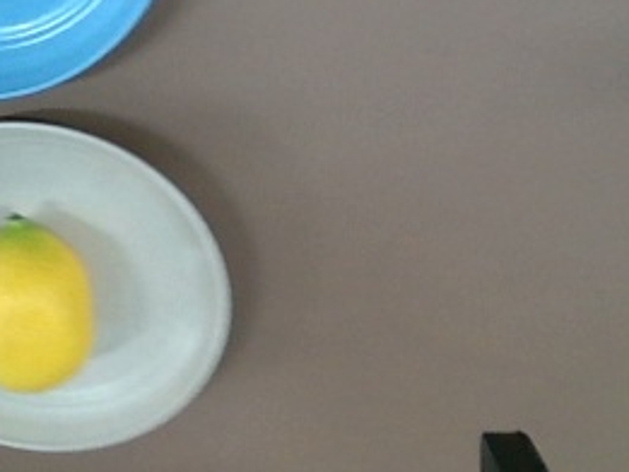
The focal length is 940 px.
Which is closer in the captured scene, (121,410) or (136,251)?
(136,251)

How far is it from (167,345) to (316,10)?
0.192 meters

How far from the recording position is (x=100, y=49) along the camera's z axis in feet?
1.334

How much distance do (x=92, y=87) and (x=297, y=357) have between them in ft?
0.612

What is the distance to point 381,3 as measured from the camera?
429 millimetres

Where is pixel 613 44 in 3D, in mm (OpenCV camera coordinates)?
(141, -91, 439)

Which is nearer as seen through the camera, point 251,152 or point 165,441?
point 251,152

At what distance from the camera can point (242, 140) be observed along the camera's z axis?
1.518 feet

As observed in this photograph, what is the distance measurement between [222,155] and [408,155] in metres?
0.093

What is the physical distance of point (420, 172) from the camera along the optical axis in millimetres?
472

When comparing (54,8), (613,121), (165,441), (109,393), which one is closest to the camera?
(54,8)

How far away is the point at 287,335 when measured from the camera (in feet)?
1.700

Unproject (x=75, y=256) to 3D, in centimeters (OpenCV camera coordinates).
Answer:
(-11.9, 1.0, 46.6)

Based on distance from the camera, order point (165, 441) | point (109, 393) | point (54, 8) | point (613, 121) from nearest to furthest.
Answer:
point (54, 8) < point (613, 121) < point (109, 393) < point (165, 441)

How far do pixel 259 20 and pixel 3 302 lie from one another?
0.585 ft

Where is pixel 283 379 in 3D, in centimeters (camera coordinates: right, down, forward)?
(-1.8, 7.8, 53.2)

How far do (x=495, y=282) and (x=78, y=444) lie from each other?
24.2 cm

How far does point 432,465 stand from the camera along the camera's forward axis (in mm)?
563

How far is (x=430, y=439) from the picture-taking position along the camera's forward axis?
55.4 centimetres

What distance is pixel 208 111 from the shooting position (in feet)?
1.490

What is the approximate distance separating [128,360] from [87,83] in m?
0.152

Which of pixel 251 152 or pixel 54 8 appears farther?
pixel 251 152

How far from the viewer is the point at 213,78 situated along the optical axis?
1.462 feet
